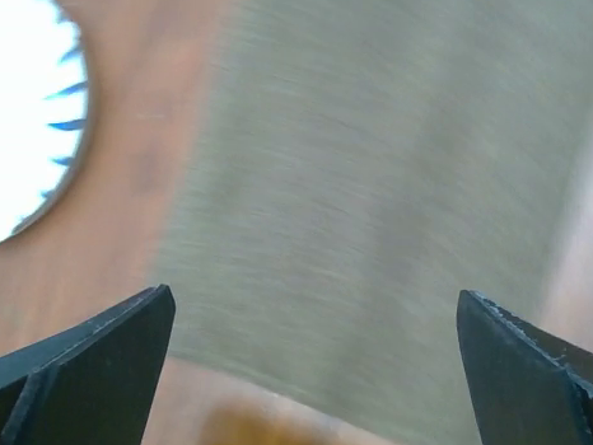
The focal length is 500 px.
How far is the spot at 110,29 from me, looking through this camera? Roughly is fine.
35 centimeters.
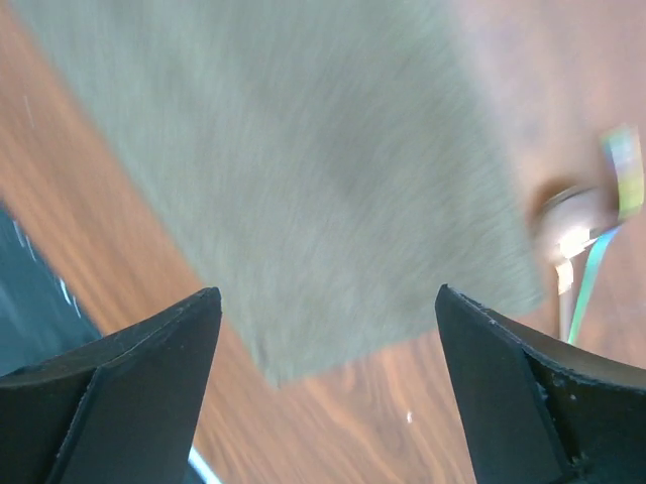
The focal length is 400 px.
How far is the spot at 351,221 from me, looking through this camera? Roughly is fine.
29 centimeters.
